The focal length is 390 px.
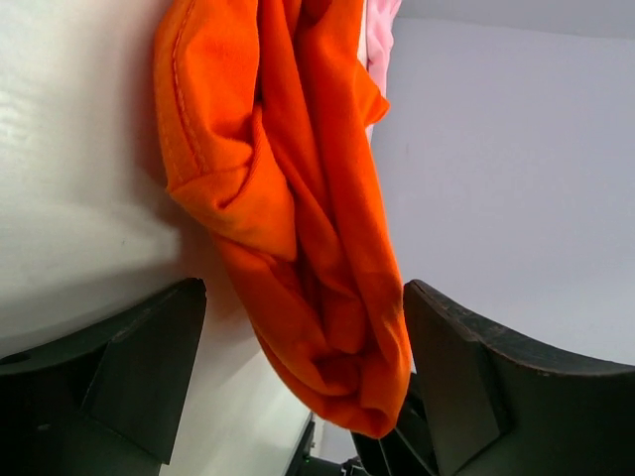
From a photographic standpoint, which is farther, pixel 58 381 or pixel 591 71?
pixel 591 71

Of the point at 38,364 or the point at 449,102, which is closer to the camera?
the point at 38,364

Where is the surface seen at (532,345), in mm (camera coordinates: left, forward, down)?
(-46, 83, 22)

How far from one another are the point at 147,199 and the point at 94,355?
0.050 metres

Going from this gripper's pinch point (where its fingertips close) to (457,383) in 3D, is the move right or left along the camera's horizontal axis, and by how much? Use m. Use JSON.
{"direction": "right", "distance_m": 0.040}

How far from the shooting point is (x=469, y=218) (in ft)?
2.507

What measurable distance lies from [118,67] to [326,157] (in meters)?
0.071

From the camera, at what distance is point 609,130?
0.708 metres

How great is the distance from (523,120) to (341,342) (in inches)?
29.39

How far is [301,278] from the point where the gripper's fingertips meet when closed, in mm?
9

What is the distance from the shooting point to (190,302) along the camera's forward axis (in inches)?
5.36

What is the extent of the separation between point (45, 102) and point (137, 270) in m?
0.053

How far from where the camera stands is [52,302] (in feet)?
0.287

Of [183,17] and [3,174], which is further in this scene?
[183,17]

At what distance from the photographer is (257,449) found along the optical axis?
0.315m

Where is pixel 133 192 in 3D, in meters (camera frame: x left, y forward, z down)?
(0.052, 0.107, -0.014)

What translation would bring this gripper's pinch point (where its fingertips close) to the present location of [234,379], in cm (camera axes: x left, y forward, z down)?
(4.4, 7.4, 6.2)

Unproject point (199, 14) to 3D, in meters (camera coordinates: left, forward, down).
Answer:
(0.031, 0.099, -0.059)

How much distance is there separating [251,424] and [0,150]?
25.9 cm

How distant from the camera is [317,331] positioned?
0.153 metres

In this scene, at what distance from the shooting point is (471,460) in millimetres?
88

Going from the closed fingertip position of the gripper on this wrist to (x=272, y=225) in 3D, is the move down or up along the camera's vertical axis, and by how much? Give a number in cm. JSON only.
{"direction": "up", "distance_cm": 2.2}

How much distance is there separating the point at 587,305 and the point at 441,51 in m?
0.565

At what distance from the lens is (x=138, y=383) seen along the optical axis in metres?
0.097

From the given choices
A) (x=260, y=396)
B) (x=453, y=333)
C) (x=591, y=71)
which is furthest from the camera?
(x=591, y=71)

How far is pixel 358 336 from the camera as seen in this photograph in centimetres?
15.6

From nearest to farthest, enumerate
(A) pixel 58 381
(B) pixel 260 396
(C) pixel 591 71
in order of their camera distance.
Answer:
1. (A) pixel 58 381
2. (B) pixel 260 396
3. (C) pixel 591 71
